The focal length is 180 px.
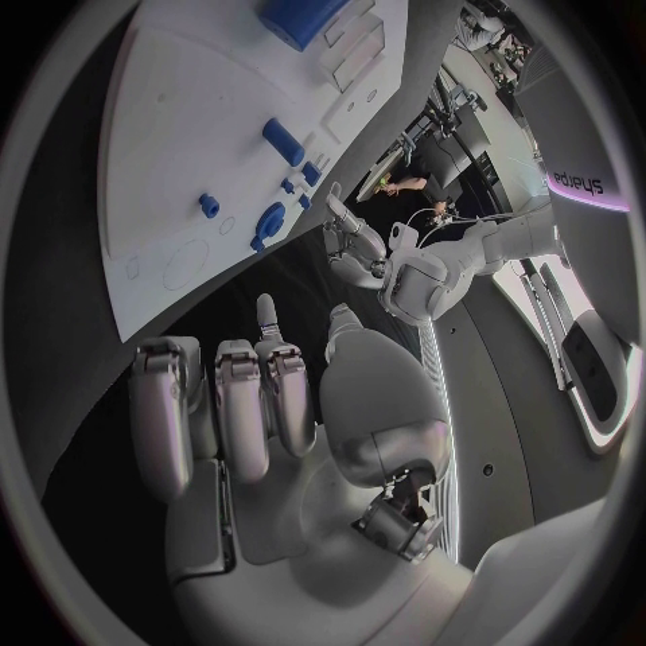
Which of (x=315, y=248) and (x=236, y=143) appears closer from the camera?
(x=236, y=143)

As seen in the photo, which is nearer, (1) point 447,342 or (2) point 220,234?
(2) point 220,234

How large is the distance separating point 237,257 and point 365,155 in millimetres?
453

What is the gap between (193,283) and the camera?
21.0 cm

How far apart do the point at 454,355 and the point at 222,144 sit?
2077 mm

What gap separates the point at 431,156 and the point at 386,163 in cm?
42.2

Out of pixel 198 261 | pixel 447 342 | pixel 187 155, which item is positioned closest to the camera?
pixel 187 155

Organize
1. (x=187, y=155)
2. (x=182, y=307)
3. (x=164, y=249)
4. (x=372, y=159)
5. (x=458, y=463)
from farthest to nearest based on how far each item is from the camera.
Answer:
(x=458, y=463), (x=372, y=159), (x=182, y=307), (x=164, y=249), (x=187, y=155)

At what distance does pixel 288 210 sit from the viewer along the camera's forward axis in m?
0.333

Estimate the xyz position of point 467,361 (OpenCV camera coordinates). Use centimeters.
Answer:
(142.5, 29.3, 136.6)

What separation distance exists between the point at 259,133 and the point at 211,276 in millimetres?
189

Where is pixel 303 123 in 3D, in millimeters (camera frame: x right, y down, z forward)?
(-16, -182, 158)

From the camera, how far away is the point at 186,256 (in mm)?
163

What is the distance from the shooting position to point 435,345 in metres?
1.812

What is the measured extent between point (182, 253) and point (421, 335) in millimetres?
2413

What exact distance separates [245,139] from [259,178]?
66mm

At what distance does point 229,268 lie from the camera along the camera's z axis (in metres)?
0.295

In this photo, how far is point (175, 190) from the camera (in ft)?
0.284

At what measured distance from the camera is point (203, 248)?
0.603 ft

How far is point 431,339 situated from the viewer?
1917 mm

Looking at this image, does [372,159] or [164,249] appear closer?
[164,249]

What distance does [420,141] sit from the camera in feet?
3.914

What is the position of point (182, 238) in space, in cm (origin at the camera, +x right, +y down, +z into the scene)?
(-13.2, -6.6, 14.0)
